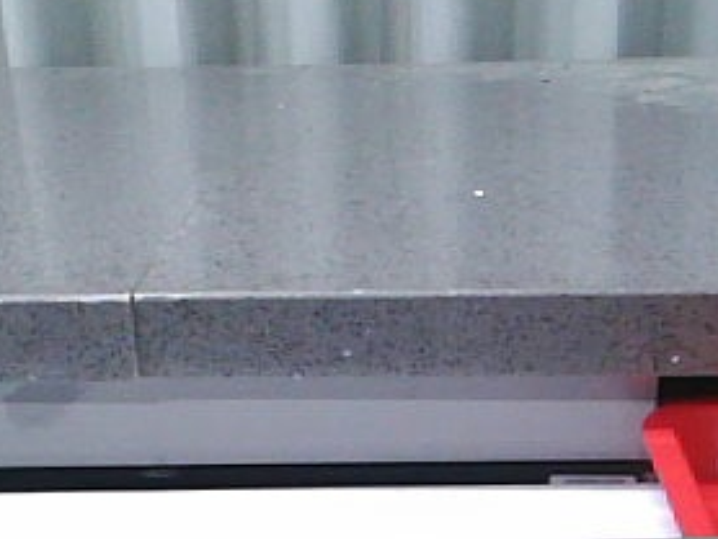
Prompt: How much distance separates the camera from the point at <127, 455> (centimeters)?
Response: 57.9 centimeters, roughly.

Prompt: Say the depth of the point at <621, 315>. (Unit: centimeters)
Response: 52.0 centimeters from the camera.

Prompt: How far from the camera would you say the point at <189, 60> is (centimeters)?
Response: The depth is 102.2 centimeters.

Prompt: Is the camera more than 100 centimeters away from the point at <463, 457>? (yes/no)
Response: No.

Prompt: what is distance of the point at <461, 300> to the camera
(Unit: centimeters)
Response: Around 52.3 centimeters.

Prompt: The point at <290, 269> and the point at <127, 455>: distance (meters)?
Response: Roughly 0.115 meters.

